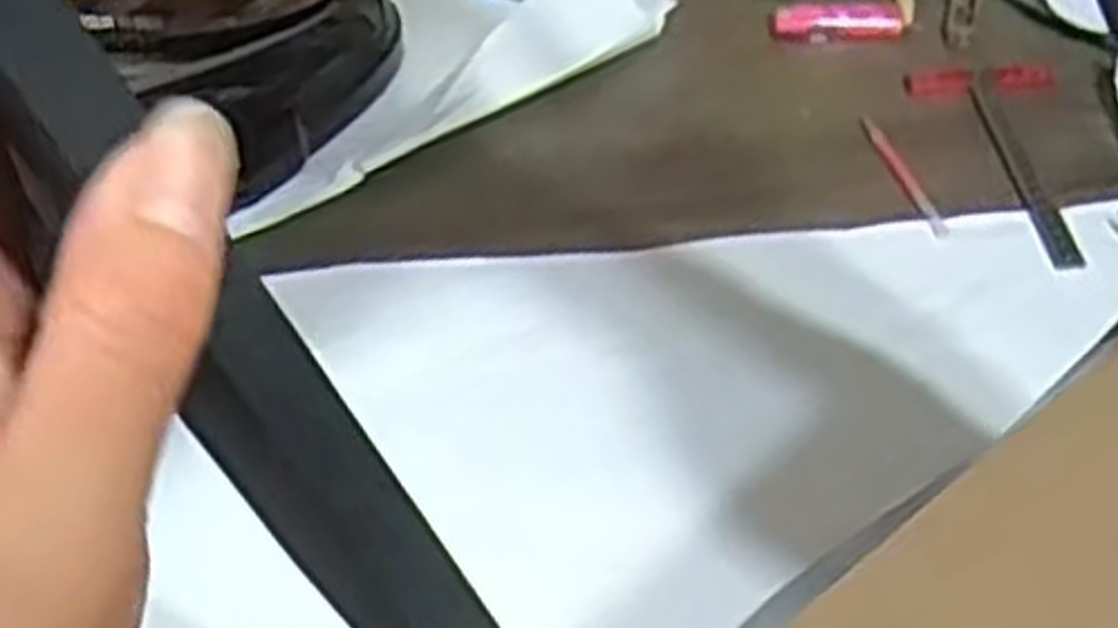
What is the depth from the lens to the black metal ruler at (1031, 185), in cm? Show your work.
Edges: (973, 77), (1071, 269)
Physical span across the line of sight ≈ 11.7 cm
Span in pixels = √((1071 - 973)² + (269 - 77)²) = 216 px
Focal length ≈ 1400 px
Distance from the camera = focal length × physical span / span in pixels = 1400 × 11.7 / 216 = 75.8 cm
